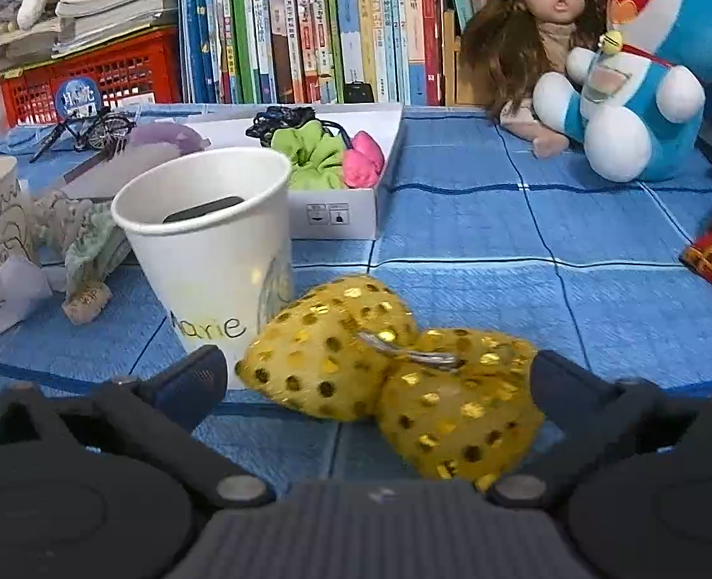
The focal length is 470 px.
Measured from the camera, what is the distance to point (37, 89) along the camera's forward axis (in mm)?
602

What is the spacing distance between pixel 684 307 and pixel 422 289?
0.146 meters

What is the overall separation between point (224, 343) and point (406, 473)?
87mm

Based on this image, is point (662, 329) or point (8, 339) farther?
point (8, 339)

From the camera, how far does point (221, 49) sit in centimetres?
56.3

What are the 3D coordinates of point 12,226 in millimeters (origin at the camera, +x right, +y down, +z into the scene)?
(-217, -32, 243)

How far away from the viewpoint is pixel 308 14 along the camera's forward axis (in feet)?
1.803

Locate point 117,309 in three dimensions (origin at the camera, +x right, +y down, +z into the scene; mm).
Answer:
(-139, 15, 257)

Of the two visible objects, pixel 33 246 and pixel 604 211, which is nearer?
pixel 33 246

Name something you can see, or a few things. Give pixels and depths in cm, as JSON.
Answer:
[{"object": "paper cup", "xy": [214, 237], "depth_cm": 15.6}]

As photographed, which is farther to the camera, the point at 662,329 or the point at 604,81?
the point at 604,81

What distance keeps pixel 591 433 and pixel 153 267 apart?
0.151 metres

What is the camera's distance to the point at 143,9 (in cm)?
50.7

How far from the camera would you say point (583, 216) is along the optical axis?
0.990 feet

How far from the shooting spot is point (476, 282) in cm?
25.3

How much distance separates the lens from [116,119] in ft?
1.887

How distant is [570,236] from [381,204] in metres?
0.124

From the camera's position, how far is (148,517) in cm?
5.1
